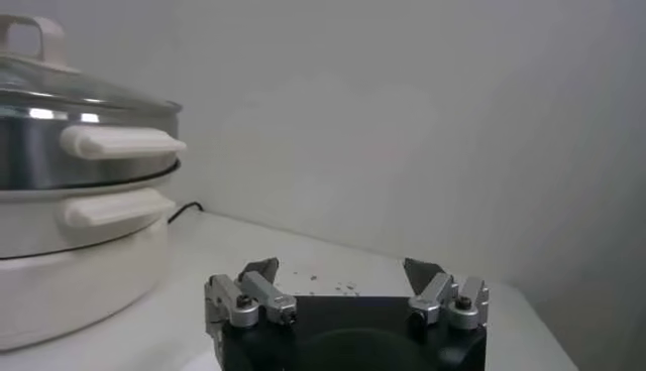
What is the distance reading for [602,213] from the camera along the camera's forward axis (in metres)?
0.54

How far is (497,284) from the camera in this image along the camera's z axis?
592 mm

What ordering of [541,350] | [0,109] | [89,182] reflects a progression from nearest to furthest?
[0,109] < [89,182] < [541,350]

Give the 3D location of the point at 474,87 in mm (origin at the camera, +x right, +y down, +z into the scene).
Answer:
(244, -168, 549)

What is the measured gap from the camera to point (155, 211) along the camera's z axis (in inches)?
12.36

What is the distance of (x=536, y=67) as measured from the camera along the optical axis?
1.718 ft

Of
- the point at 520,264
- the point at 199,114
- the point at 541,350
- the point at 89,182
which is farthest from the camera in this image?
the point at 199,114

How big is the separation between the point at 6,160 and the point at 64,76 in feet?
0.34

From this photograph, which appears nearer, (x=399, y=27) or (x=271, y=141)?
(x=399, y=27)

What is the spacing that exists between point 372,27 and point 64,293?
1.809 ft

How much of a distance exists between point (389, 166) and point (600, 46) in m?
0.36

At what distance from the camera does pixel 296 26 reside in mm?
594

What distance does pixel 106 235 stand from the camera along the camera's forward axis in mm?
308

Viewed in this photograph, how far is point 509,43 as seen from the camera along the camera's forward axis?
52.6cm

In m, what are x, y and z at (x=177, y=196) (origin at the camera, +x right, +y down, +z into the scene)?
(-0.316, 0.014, 0.705)

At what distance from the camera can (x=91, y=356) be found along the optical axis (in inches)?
11.45

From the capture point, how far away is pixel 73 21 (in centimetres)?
68.3

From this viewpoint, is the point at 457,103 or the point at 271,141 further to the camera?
the point at 271,141

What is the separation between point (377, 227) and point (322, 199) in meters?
0.12

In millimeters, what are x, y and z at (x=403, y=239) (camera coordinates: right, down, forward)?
(142, 93, 624)

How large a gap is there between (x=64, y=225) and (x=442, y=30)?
0.57 meters

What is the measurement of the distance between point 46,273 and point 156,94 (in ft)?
1.61
